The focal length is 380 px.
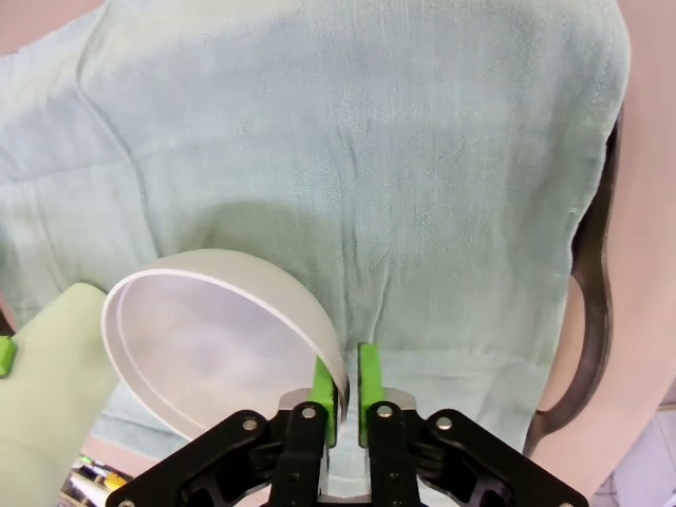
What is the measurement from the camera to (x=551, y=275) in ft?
0.470

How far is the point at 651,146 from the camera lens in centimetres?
12.0

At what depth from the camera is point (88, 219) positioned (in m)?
0.182

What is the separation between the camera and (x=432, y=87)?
0.115 metres

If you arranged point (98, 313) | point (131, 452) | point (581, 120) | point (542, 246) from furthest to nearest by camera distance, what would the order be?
point (131, 452), point (98, 313), point (542, 246), point (581, 120)

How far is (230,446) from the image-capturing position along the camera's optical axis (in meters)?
0.089

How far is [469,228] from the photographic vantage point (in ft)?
0.476

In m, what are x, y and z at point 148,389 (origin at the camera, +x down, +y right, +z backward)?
(0.063, -0.094, -0.166)

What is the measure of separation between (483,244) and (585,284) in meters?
0.046

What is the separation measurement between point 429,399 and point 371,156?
13.5 cm

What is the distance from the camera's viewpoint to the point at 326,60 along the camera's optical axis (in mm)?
117

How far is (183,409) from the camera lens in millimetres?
173

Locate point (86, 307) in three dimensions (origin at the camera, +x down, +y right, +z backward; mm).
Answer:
(28, -151, -193)

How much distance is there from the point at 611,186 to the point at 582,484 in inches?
11.17

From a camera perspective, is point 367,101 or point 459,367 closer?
point 367,101

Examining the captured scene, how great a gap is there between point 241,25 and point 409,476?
5.53 inches

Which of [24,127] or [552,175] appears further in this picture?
[24,127]

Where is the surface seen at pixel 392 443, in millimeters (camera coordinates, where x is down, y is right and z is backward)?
(46, 13, -91)

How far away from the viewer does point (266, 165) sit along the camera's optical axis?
14.5 centimetres

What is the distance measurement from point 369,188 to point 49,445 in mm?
195

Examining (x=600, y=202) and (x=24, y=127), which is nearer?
(x=600, y=202)

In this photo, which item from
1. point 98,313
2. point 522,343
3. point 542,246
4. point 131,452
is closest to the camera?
point 542,246

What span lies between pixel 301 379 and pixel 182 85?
13.4 cm
